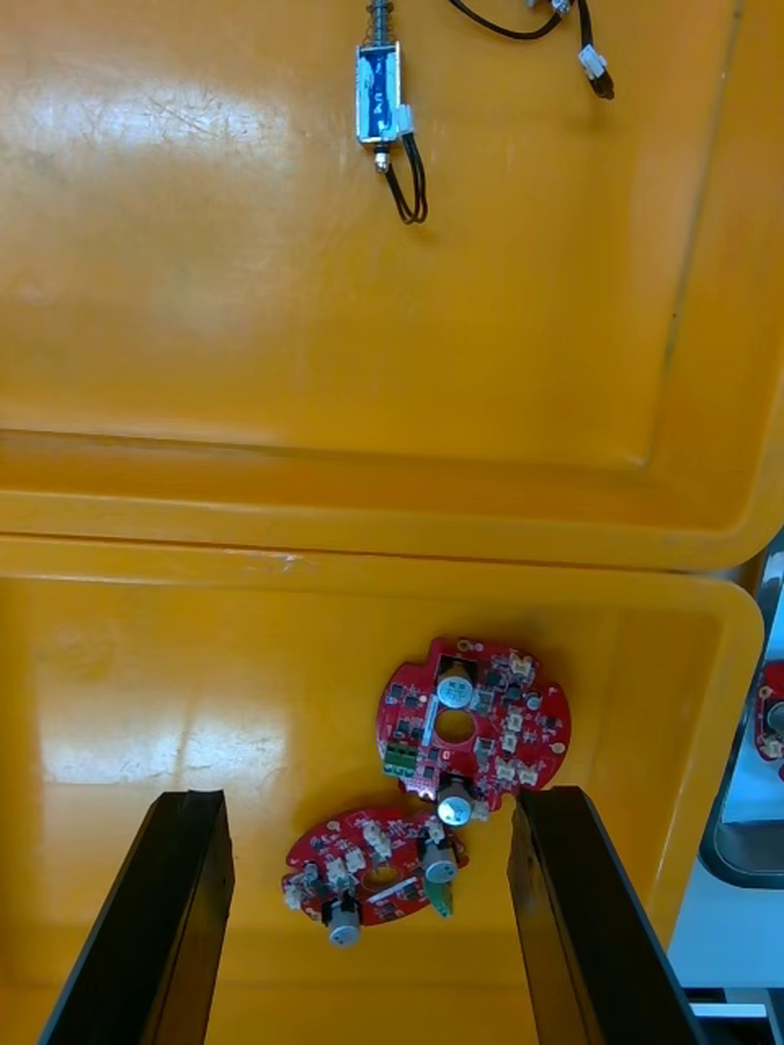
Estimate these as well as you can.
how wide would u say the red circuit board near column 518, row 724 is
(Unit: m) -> The real-world width of the red circuit board near column 518, row 724 is close to 0.091 metres.
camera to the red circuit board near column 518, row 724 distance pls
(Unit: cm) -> The estimated depth of the red circuit board near column 518, row 724 from the camera is 29.7 centimetres.
